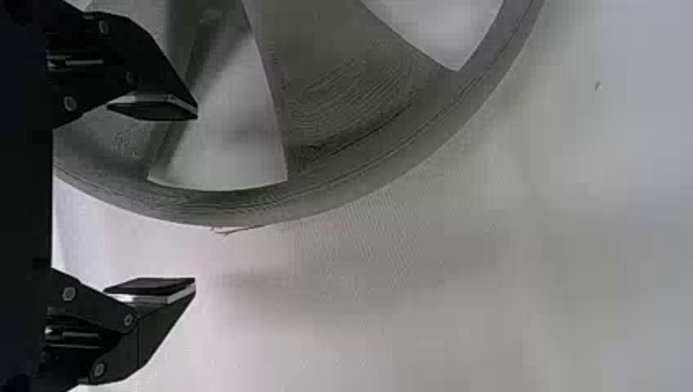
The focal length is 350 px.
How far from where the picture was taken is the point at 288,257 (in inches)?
7.39

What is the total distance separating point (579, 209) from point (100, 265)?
0.261m

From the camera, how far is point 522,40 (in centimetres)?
14.0

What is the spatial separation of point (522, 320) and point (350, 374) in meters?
0.089

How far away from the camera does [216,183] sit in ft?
0.640

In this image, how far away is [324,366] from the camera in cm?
18.1

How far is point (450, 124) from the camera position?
141mm

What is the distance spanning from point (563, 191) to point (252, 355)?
179 millimetres

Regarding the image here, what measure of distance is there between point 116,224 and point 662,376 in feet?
0.951

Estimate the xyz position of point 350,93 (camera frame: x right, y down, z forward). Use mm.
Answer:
(1, -51, 169)

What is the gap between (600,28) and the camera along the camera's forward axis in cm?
17.3

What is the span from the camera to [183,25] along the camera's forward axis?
18.7 centimetres

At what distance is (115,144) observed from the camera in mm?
179

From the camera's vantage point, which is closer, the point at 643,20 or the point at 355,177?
the point at 355,177

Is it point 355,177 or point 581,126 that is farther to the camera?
point 581,126

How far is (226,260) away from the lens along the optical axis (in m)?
0.193

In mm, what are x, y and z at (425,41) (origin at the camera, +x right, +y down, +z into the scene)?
(40, -82, 183)

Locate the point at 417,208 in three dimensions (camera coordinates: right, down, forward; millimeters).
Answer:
(35, 5, 180)

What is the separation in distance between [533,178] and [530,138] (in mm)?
20

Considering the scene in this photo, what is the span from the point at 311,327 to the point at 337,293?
0.023m

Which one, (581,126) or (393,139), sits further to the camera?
(581,126)
